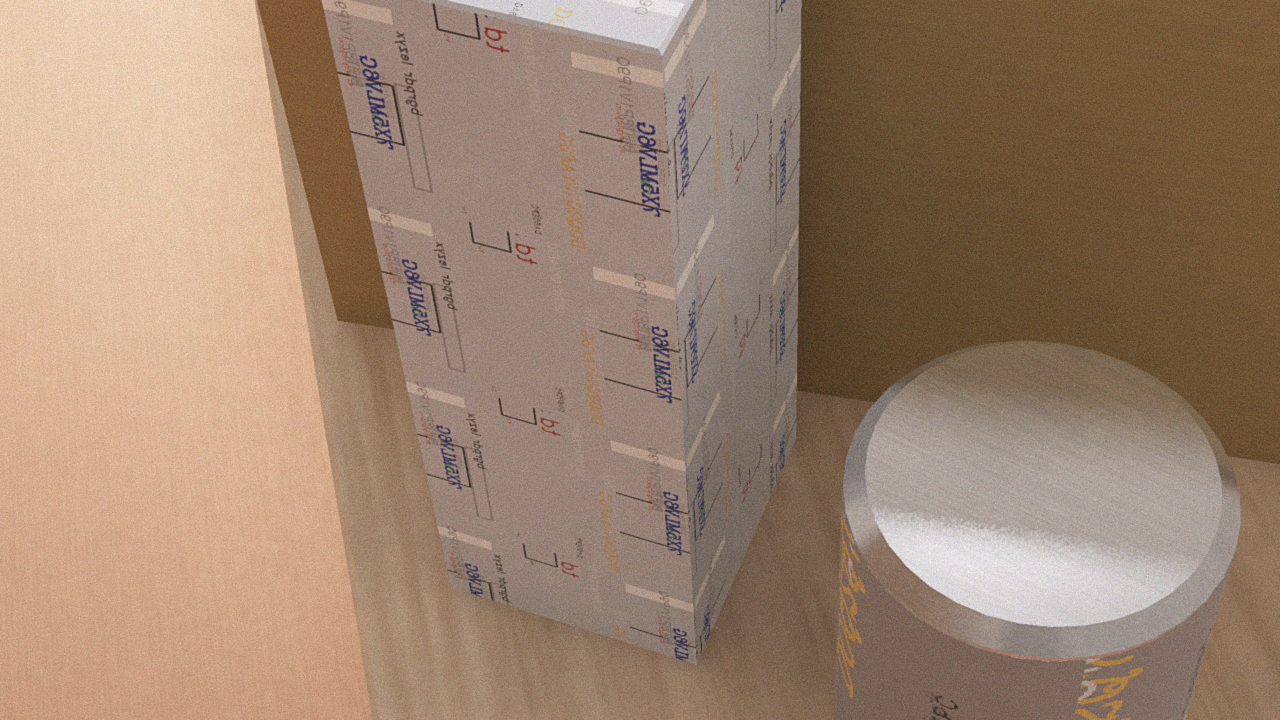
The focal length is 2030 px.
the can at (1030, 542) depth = 372mm
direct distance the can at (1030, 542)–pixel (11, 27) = 1366mm
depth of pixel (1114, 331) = 492mm
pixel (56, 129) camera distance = 1505mm
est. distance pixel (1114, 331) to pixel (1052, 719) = 142mm
